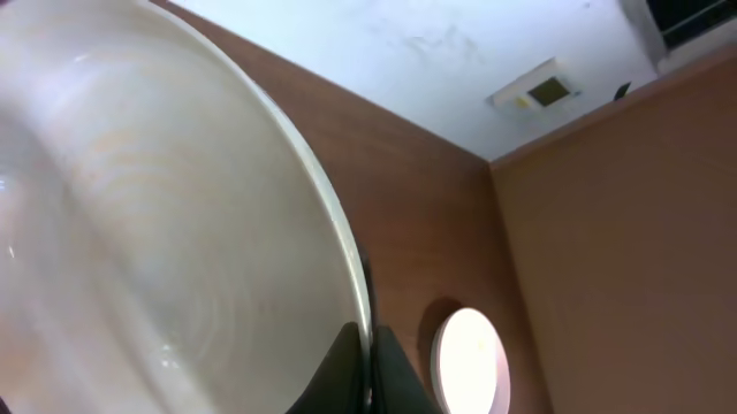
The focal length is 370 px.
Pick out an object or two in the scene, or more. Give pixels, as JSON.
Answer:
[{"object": "held plate", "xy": [150, 230]}]

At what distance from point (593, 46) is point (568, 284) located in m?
0.444

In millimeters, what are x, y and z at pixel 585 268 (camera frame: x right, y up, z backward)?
(432, -124, -727)

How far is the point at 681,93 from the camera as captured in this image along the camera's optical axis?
0.673 m

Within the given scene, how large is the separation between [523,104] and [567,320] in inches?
17.12

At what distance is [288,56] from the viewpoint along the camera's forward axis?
560mm

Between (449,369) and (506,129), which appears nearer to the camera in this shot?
(449,369)

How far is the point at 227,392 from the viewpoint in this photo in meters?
0.124

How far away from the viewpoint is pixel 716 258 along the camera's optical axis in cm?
60.2

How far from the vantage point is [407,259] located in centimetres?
58.0

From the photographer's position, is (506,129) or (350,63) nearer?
(350,63)

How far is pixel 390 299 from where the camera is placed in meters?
0.524

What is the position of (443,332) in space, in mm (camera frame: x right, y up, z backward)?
(119, -192, -561)

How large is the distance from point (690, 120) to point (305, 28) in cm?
68.1

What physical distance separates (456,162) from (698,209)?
16.67 inches

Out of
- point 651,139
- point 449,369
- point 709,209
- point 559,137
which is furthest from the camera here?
point 559,137

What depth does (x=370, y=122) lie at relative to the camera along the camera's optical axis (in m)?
0.648

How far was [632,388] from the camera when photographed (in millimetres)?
641
